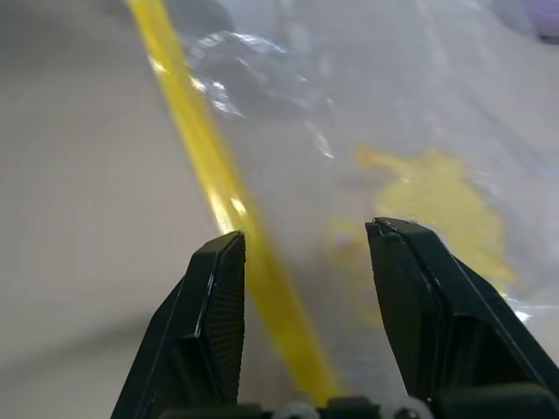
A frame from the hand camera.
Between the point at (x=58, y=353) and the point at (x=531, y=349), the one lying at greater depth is the point at (x=58, y=353).
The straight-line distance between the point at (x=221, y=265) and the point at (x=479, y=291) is 52 mm.
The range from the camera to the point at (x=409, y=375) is 71 mm.
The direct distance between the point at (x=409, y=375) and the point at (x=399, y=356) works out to 5 mm.
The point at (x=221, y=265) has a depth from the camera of 76 mm.
